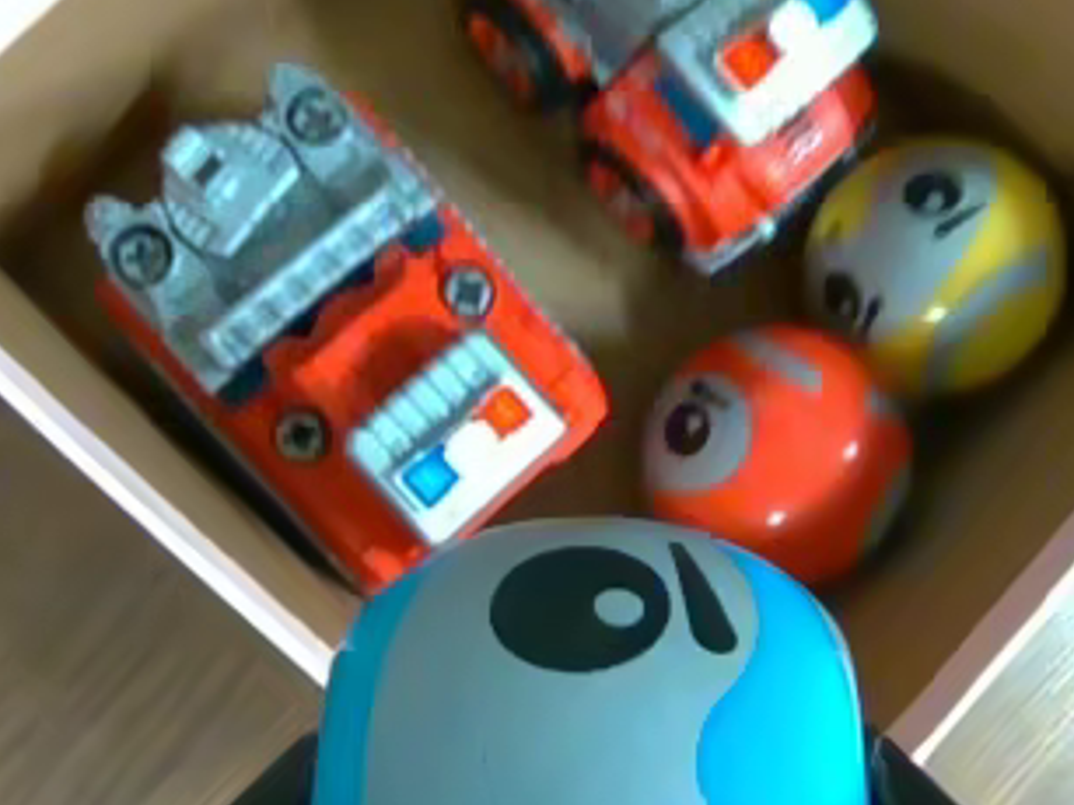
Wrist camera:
[request] To swap the red ball and the toy car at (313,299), which way should someone at the camera slide the toy car, left or right?
[reply] right
[request] Moving from the toy car to the red ball, does the horizontal pixel coordinate increase?
[reply] yes
